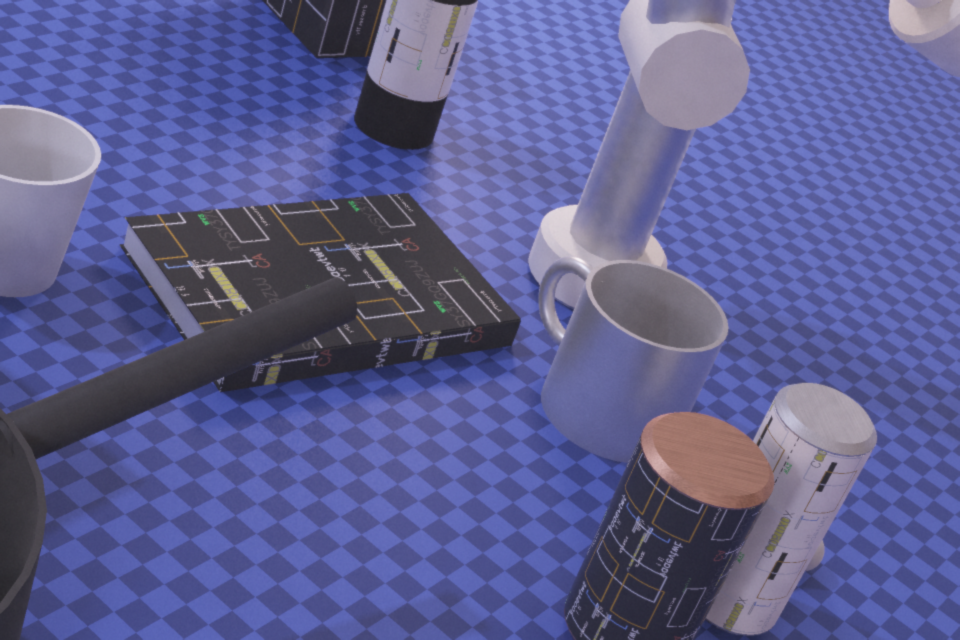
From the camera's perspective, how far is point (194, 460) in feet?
2.77

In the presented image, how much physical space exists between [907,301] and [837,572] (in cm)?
34.2

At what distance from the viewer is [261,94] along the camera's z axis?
1172mm

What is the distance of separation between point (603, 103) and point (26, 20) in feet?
1.48

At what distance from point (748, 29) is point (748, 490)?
34.65 inches

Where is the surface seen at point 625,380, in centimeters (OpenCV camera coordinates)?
(8.1, 3.4, 91.7)

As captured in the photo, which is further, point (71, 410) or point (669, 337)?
point (669, 337)

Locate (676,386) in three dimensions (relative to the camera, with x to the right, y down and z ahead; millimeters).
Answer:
(110, 37, 921)

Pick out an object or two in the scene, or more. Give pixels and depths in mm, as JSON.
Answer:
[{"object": "can", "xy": [801, 504], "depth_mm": 802}, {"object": "mug", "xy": [622, 366], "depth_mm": 914}]

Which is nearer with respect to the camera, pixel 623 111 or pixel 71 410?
pixel 71 410

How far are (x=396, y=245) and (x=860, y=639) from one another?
14.35 inches

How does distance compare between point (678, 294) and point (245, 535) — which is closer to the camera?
point (245, 535)

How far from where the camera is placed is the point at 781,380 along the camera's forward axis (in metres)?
1.07

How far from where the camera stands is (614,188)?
1.03 meters

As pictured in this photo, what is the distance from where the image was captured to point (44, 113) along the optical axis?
911 millimetres

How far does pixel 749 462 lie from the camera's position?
0.77 metres

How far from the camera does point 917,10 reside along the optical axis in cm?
97.8

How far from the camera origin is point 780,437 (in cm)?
79.5
